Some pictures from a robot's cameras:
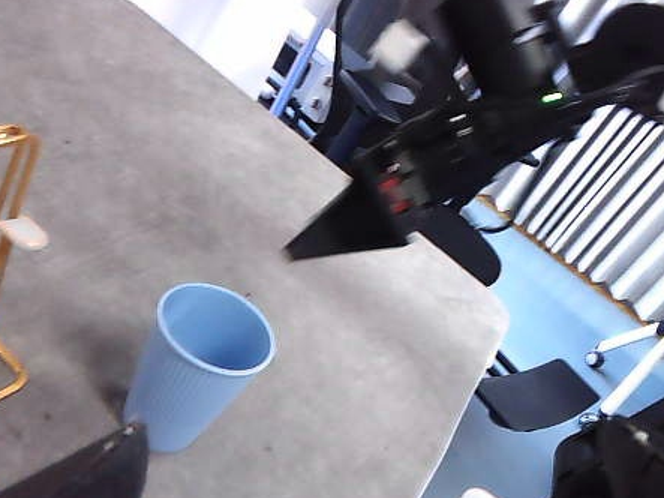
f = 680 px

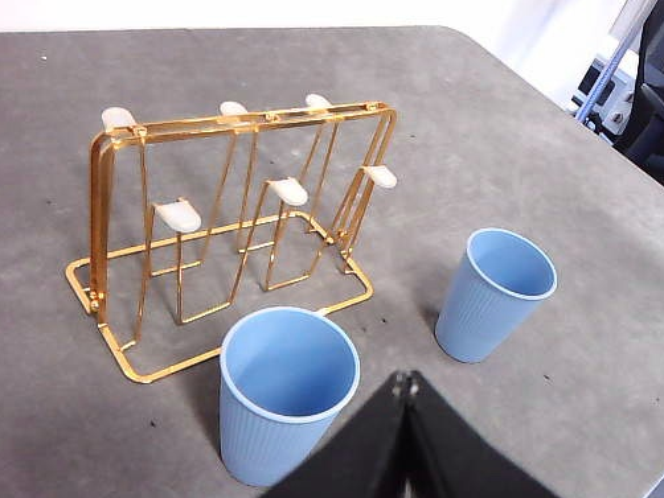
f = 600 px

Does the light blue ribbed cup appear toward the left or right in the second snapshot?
right
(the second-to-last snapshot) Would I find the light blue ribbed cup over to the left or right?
left
